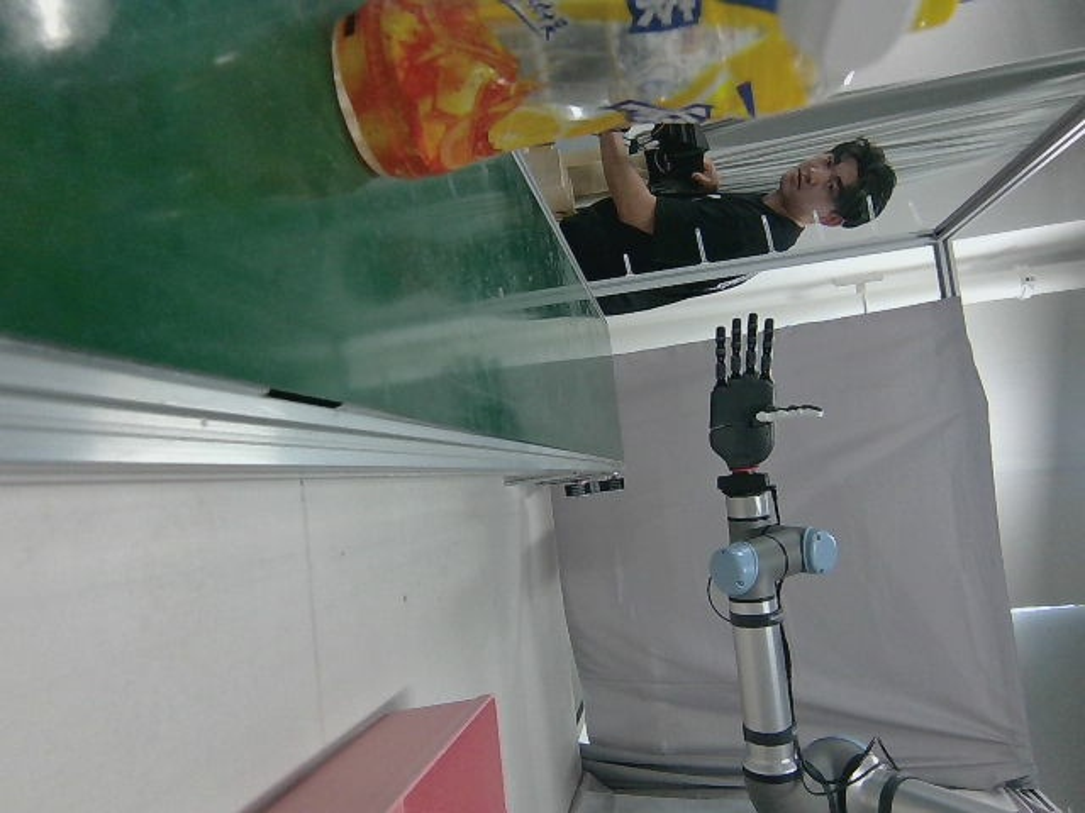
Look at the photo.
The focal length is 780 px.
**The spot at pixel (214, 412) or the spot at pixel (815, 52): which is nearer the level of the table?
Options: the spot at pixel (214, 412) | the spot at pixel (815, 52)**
the spot at pixel (214, 412)

